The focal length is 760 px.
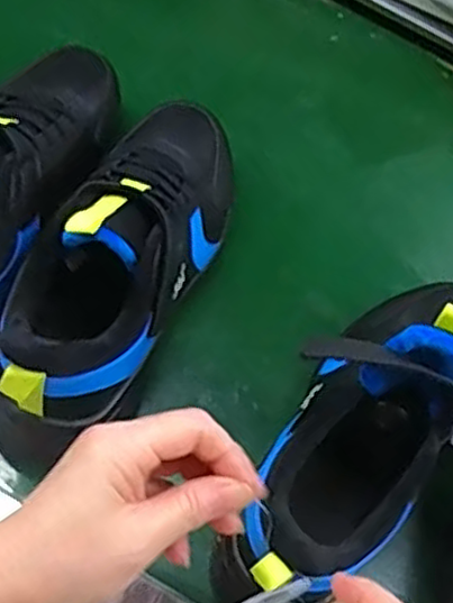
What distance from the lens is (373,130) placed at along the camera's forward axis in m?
0.691

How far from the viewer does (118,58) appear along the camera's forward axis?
66.3cm

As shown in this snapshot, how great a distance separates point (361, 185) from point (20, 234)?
0.311 meters

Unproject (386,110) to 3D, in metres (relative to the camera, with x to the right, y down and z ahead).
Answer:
(0.149, -0.178, 0.705)

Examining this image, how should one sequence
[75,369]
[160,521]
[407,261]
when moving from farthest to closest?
[407,261]
[75,369]
[160,521]

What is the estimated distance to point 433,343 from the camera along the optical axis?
0.410 meters

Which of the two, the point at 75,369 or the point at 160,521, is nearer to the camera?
the point at 160,521

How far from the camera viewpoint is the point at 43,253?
46.5cm

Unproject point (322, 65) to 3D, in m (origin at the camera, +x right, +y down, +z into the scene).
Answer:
(0.089, -0.220, 0.707)

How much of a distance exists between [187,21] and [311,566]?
1.641 ft

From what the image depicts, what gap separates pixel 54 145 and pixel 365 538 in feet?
1.055

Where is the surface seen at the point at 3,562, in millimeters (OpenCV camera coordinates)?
(-88, 103, 303)

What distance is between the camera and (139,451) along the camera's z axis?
321 mm

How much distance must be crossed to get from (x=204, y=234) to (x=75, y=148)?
10.6 centimetres

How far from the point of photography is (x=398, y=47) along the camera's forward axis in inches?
29.38

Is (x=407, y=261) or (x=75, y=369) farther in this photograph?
(x=407, y=261)

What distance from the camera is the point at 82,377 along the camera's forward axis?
0.434 meters

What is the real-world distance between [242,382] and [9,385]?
7.13 inches

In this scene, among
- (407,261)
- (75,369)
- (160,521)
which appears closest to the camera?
(160,521)

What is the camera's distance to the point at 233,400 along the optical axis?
0.532 m

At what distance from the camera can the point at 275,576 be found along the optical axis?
0.371 m

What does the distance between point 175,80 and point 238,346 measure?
25.6 centimetres

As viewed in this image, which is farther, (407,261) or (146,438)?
(407,261)
